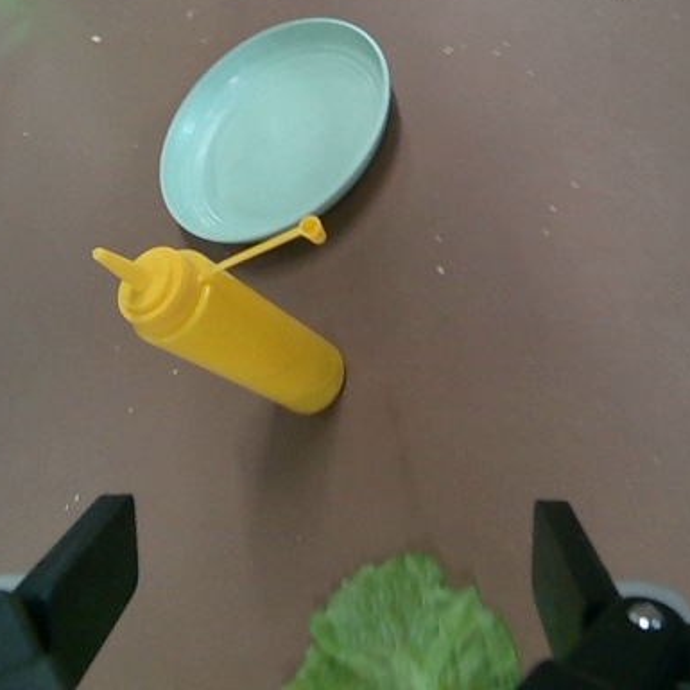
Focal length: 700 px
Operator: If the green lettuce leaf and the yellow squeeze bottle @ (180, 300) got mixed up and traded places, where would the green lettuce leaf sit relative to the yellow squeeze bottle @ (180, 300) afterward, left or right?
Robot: left
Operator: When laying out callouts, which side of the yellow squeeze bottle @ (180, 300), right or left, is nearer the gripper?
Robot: right
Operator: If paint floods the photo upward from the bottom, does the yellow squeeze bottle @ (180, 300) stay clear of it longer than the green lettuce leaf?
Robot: yes
